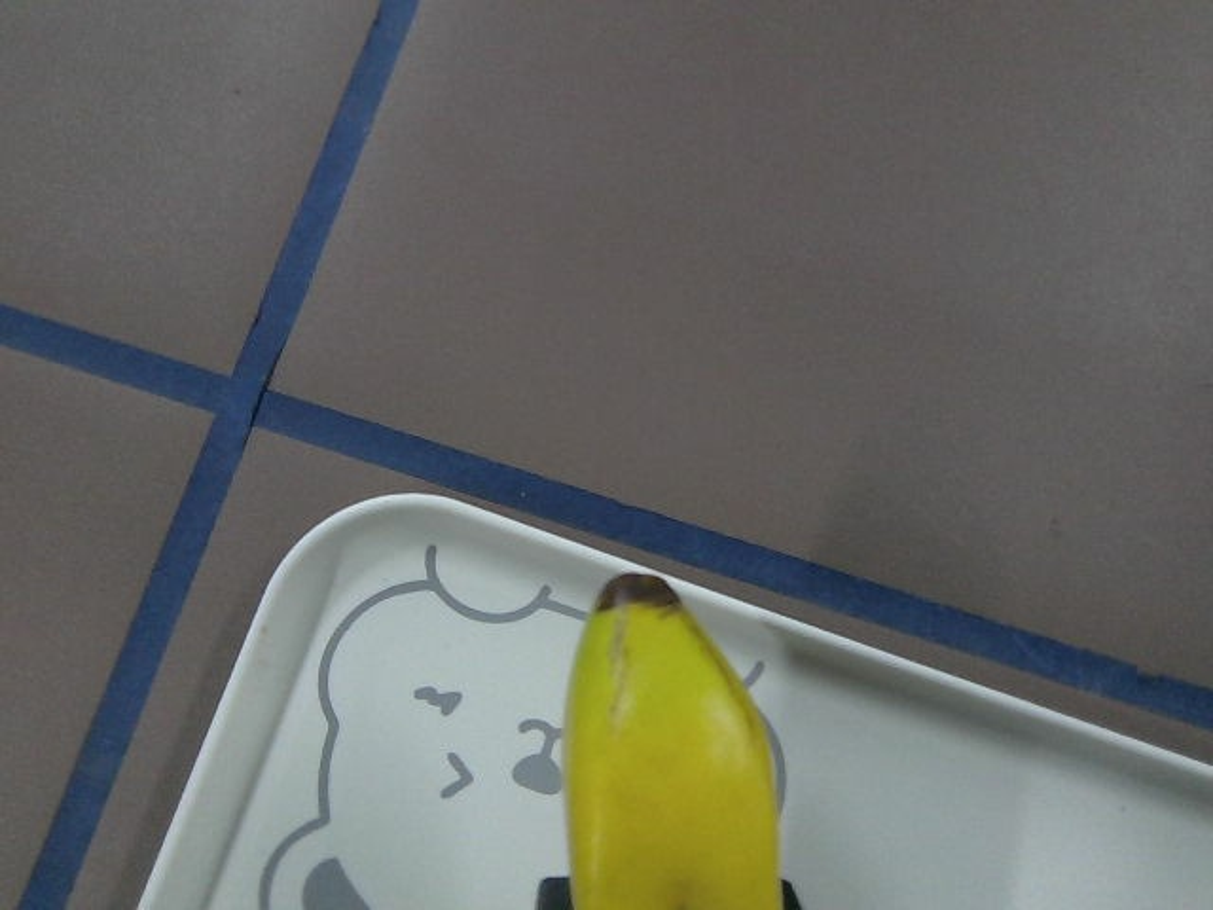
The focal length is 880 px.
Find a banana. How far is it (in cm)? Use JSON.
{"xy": [671, 814], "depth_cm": 12.8}
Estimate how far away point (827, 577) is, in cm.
21.9
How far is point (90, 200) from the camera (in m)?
0.228
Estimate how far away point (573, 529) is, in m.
0.218
